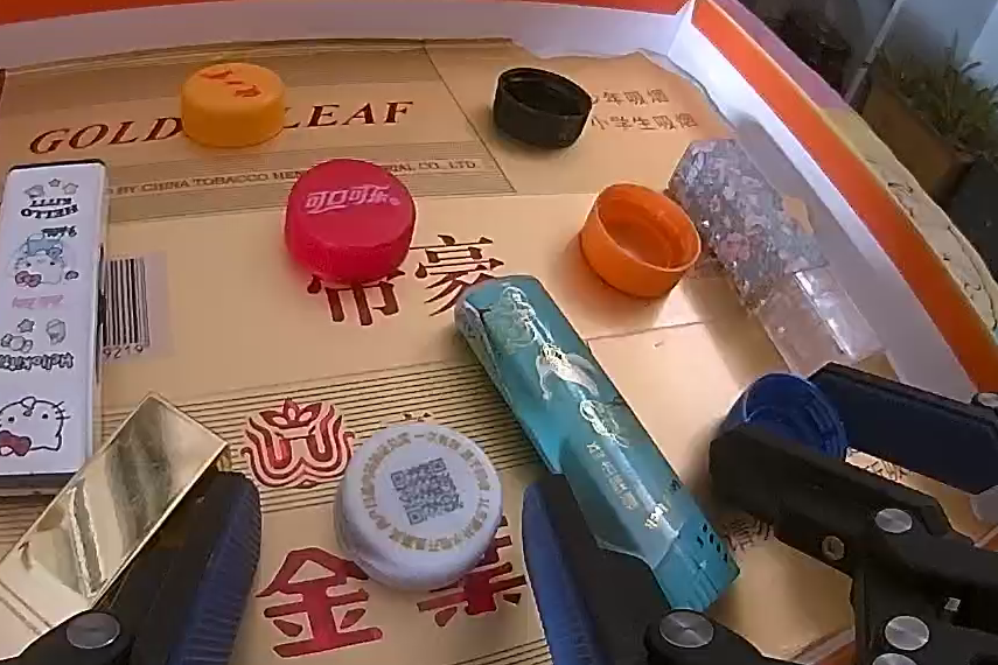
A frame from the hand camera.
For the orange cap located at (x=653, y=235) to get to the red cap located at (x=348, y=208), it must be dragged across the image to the left.
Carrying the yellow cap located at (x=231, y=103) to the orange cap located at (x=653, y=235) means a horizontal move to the right in the frame.
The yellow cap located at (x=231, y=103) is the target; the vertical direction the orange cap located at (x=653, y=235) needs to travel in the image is up.
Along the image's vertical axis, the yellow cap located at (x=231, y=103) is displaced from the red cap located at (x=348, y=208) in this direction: up.
